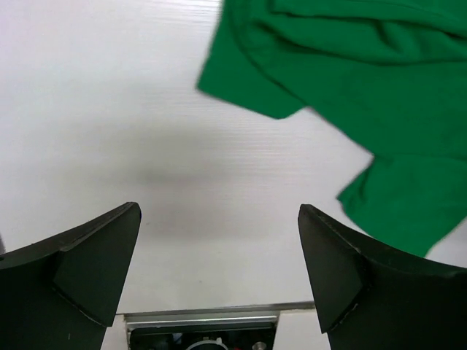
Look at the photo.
gripper lateral delta to the green cloth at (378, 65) ... 15.0 centimeters right
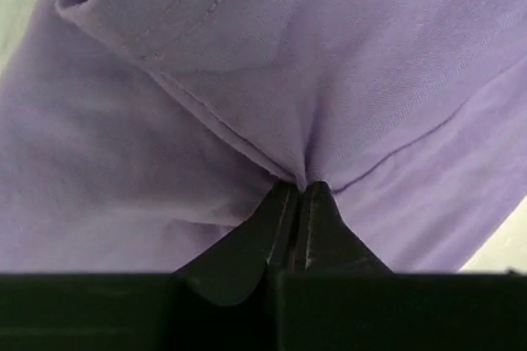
gripper lateral delta to the purple shirt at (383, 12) ... 2.2 centimeters right
